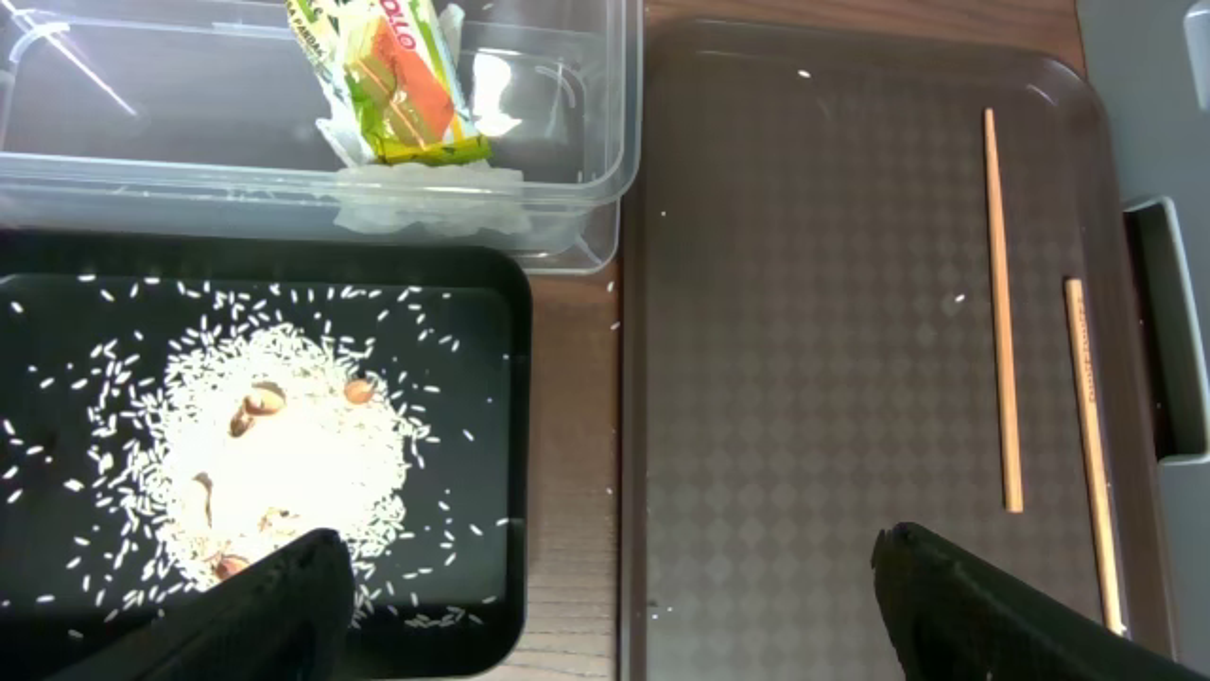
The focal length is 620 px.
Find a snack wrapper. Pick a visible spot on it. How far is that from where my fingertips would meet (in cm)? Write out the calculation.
Where the fingertips would meet: at (603, 558), depth ≈ 9.5 cm
Snack wrapper: at (371, 40), depth ≈ 25.1 cm
Ahead = object depth − fingertip depth = 25.1 − 9.5 = 15.6 cm
Right of the fingertips ≈ -9.7 cm
Down from the fingertips ≈ -15.8 cm
Straight-line distance = √(ahead² + right² + down²) = √(15.6² + (-9.7)² + (-15.8)²) = 24.2 cm
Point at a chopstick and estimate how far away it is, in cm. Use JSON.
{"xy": [1072, 286], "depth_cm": 36.0}
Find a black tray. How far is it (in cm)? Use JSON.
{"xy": [65, 320], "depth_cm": 29.2}
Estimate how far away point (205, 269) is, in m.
0.299
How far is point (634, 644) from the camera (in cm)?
29.9
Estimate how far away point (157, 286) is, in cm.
30.0
